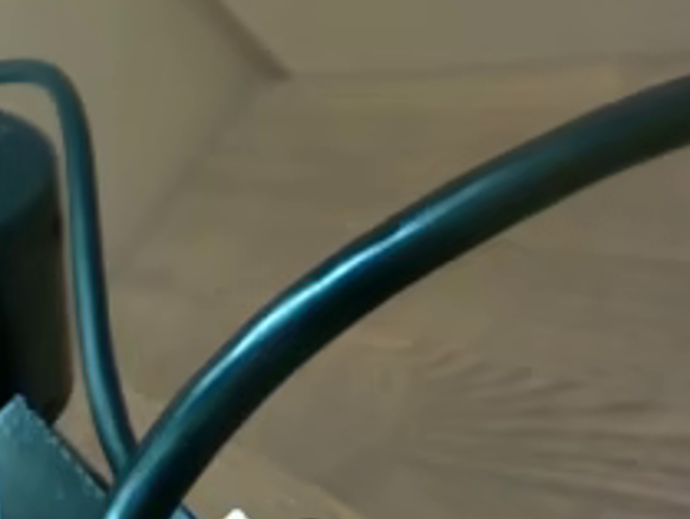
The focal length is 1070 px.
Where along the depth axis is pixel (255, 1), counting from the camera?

Approximately 1.082 m.

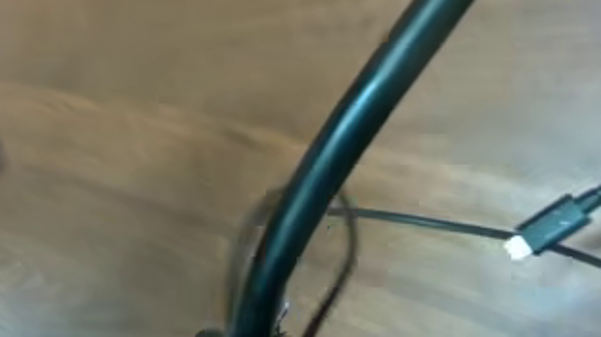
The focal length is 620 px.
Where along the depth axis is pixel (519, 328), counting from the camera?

Approximately 0.346 m.

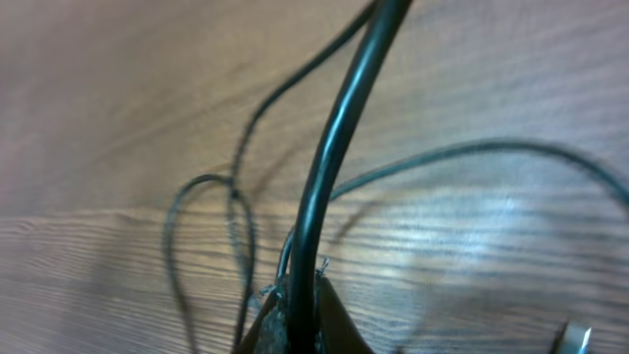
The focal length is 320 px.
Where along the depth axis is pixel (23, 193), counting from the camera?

Approximately 0.432 m.

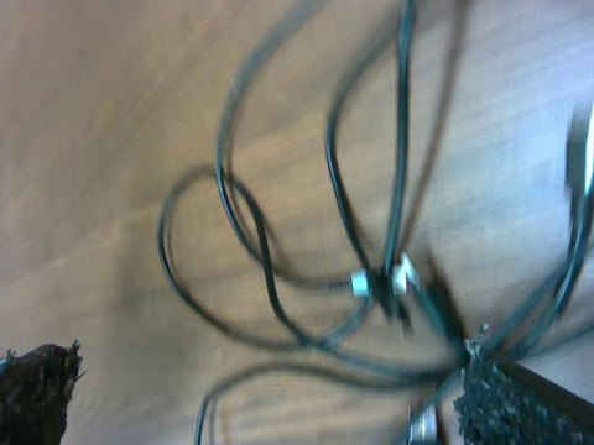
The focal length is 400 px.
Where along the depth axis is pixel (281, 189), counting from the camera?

Approximately 0.251 m.

